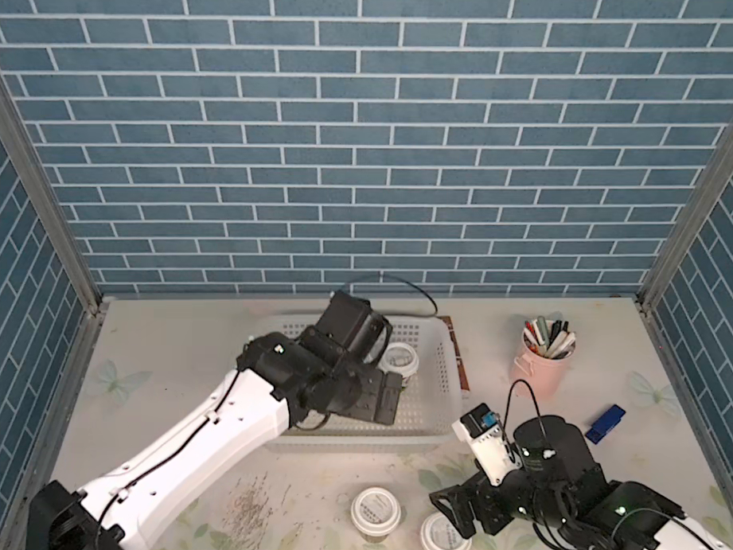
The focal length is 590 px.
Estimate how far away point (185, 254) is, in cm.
118.3
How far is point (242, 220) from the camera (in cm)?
112.6
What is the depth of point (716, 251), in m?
1.060
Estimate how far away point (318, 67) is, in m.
0.900
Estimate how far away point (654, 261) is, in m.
1.210
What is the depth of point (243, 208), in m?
1.106
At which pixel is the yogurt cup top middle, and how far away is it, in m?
(374, 513), 0.863 m
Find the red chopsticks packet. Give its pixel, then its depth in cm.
(463, 374), 109.1 cm
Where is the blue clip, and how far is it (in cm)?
(603, 425), 101.0 cm
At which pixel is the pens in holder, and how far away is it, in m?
(551, 338), 1.039 m
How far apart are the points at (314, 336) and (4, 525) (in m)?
0.702
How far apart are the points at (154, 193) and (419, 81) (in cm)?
51.0
